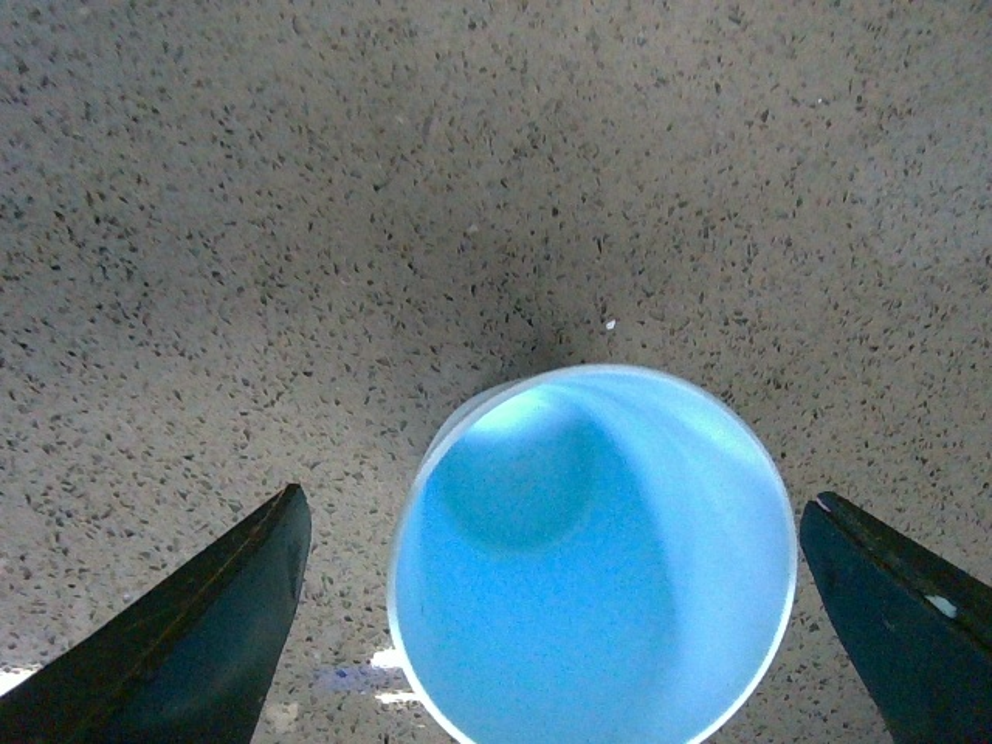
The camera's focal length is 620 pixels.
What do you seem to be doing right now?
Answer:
Picking up or placing a cup.
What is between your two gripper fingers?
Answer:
A blue cup is between the two gripper fingers.
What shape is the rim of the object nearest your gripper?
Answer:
The rim is round.
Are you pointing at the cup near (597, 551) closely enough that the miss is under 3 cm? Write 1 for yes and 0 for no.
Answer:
0
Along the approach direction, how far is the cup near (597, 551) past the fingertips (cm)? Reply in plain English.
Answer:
5.0 cm.
